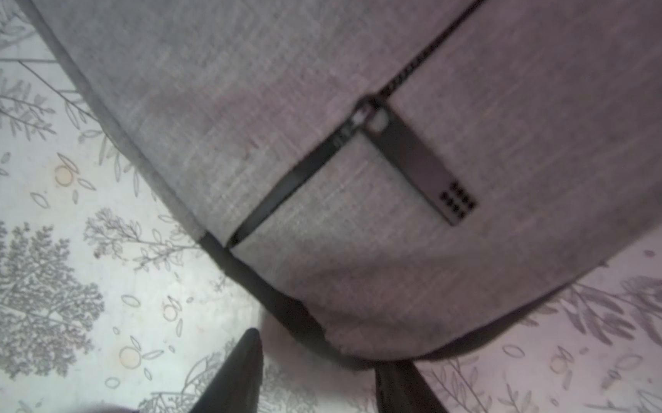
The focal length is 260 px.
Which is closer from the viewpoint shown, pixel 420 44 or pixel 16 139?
pixel 420 44

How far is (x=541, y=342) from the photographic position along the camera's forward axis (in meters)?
0.100

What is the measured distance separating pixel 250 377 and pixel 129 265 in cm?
6.3

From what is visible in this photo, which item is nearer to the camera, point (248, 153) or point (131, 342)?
point (248, 153)

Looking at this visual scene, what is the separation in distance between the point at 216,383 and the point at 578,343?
124mm

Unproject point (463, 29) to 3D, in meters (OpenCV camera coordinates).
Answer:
(0.030, -0.038, 0.061)

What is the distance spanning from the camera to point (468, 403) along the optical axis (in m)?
0.103

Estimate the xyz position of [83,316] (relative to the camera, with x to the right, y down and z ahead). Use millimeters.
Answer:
(-101, 42, 100)

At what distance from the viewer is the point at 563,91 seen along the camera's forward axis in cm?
6.2

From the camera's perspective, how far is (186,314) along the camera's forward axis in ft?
0.327

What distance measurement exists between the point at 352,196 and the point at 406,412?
2.02 inches

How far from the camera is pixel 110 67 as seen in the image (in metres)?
0.072

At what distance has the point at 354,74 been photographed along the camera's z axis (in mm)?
64

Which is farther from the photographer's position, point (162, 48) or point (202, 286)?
point (202, 286)

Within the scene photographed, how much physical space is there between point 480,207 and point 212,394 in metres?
0.080

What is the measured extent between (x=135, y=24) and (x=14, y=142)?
76 mm

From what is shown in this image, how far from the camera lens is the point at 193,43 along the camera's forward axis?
0.067 m

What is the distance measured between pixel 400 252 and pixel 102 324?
4.71 inches

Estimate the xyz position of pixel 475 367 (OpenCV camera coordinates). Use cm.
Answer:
(5.3, 5.6, 10.1)

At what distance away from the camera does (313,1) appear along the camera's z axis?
0.203 ft

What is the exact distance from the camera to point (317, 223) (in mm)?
69
